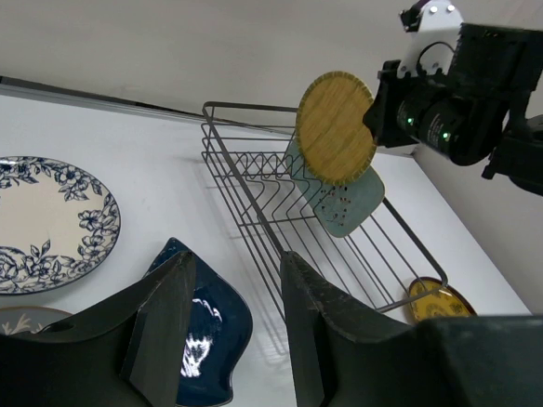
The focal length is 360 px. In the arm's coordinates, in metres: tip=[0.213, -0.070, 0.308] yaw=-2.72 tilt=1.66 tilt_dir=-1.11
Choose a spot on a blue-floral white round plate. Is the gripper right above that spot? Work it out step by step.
Blue-floral white round plate: at (35, 221)
Spot straight below the gripper: below the picture
Error right in the picture ≈ -0.177 m
Error up in the picture ≈ 0.224 m
Picture right, in the arm's axes = (cos(yaw), sin(yaw)) = (cos(-2.72), sin(-2.72)) = (-0.912, -0.409)
Picture up, in the arm's axes = (-sin(yaw), cos(yaw)) = (0.409, -0.912)
Move = error right · picture right + error up · picture up = -0.177 · (-0.912, -0.409) + 0.224 · (0.409, -0.912) = (0.253, -0.132) m
Goal = tip + move = (0.213, -0.070) + (0.253, -0.132) = (0.466, -0.202) m
Distance to move = √(0.253² + (-0.132)²) = 0.285 m
Lined up (within 0.02 m)? 0.285 ≥ 0.02, so no
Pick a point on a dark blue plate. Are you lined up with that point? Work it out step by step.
Dark blue plate: at (221, 323)
Spot straight below the gripper: below the picture
Error right in the picture ≈ 0.071 m
Error up in the picture ≈ 0.121 m
Picture right, in the arm's axes = (cos(yaw), sin(yaw)) = (cos(-2.72), sin(-2.72)) = (-0.912, -0.409)
Picture up, in the arm's axes = (-sin(yaw), cos(yaw)) = (0.409, -0.912)
Move = error right · picture right + error up · picture up = 0.071 · (-0.912, -0.409) + 0.121 · (0.409, -0.912) = (-0.015, -0.139) m
Goal = tip + move = (0.213, -0.070) + (-0.015, -0.139) = (0.198, -0.209) m
Distance to move = √((-0.015)² + (-0.139)²) = 0.140 m
Lined up (within 0.02 m)? 0.140 ≥ 0.02, so no
